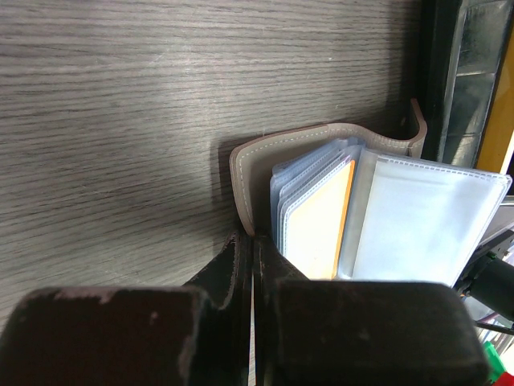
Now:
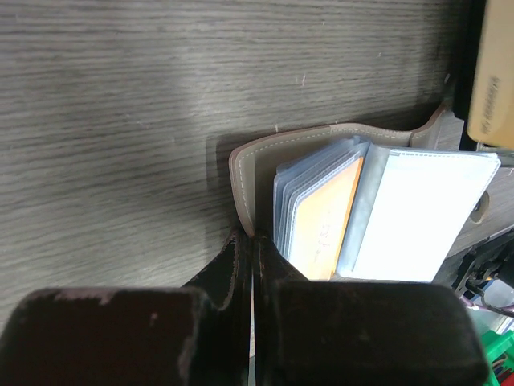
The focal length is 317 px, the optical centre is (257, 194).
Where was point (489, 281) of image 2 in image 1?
[463, 297]
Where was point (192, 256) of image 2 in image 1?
hidden
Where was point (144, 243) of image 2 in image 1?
hidden
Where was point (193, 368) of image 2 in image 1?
on the gripper
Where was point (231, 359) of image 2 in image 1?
on the gripper
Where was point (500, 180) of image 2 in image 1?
hidden
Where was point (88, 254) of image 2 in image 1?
hidden
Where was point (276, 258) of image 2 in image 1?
on the gripper
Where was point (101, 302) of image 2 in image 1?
on the gripper
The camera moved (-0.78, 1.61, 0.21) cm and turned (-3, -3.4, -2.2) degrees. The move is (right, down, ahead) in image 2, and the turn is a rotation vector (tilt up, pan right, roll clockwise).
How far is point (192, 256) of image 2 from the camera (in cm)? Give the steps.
Same point in image 1: hidden, so can't triangulate
Depth by eye ~ 15.0 cm
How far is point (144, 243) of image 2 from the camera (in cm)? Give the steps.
Same point in image 1: hidden, so can't triangulate
Depth by eye ~ 13.3 cm
